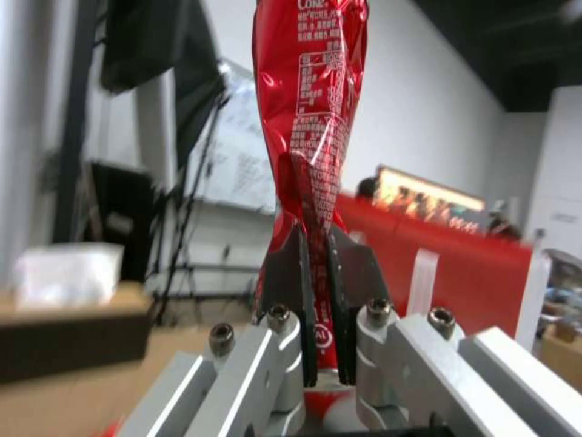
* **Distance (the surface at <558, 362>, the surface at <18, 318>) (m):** 2.41
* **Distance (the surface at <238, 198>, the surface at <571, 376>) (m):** 2.51
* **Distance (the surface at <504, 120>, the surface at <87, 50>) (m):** 6.27
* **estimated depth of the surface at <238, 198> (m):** 2.78
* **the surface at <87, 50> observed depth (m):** 0.56
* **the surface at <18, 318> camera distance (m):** 0.39
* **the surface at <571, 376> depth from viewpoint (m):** 1.67
